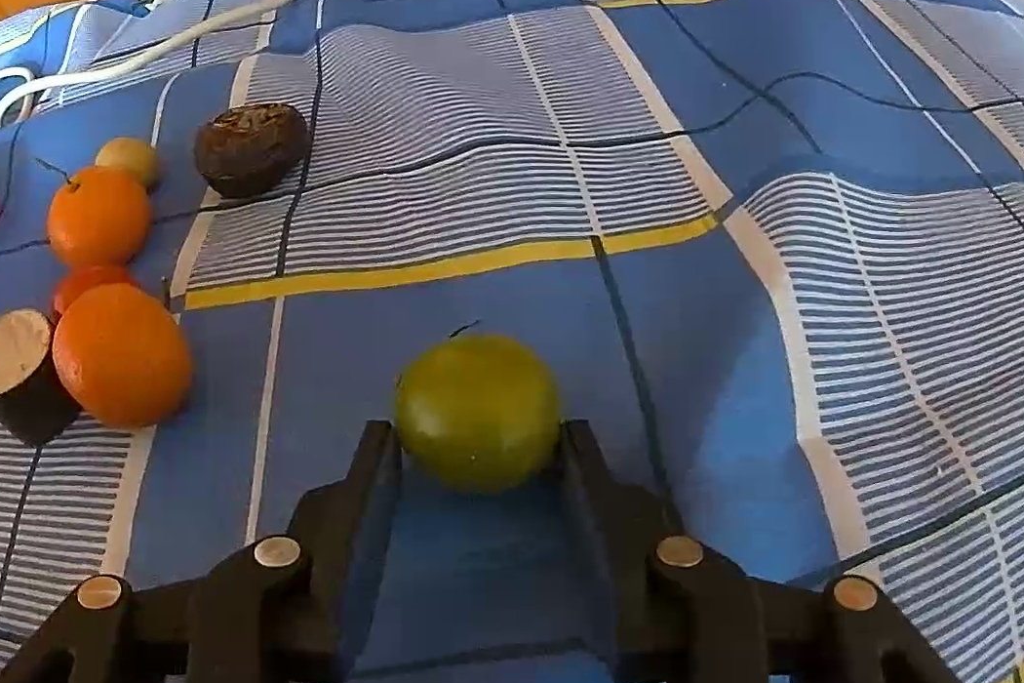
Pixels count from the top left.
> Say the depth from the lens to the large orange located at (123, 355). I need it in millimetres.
Around 127 mm.
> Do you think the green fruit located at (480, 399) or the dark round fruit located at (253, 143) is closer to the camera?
The green fruit.
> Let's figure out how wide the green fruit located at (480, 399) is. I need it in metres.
Around 0.032 m.
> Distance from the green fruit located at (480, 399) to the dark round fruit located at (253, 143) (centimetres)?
Around 13.8 cm.
